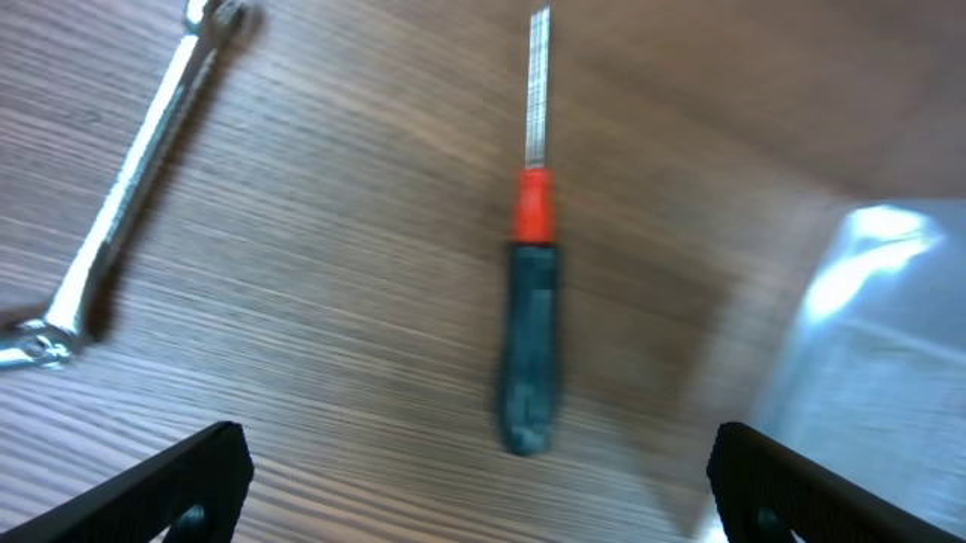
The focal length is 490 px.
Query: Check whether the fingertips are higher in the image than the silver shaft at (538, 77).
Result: Nope
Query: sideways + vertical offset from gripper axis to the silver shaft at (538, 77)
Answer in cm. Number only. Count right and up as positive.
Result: 1.8, 5.9
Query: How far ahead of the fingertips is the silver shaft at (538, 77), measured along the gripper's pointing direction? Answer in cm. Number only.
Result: 10.1
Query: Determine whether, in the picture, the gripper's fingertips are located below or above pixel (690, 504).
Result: Above
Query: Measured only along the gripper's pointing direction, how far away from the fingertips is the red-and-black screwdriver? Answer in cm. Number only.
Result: 6.2
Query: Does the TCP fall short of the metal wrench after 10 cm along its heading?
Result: Nope
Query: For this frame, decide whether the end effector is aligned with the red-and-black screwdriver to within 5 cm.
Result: Yep
